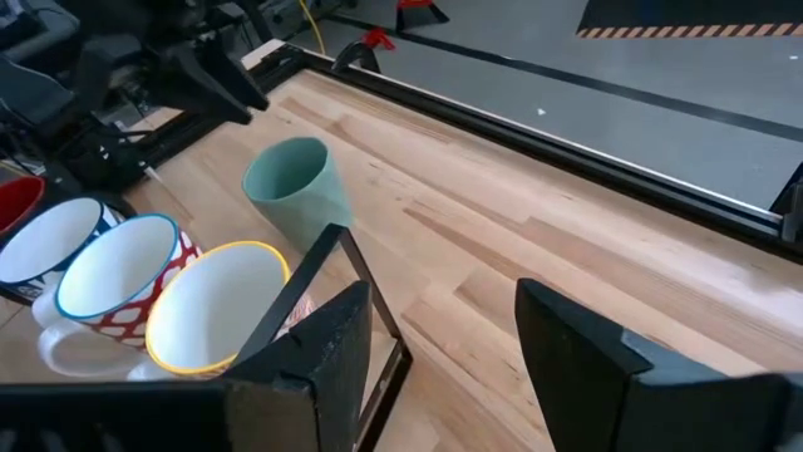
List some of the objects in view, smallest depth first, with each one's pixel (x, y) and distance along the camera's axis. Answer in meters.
1. red patterned mug: [111, 289]; 0.267 m
2. black metal rack: [373, 418]; 0.308 m
3. red mug: [20, 197]; 0.373 m
4. green cup: [295, 183]; 0.445 m

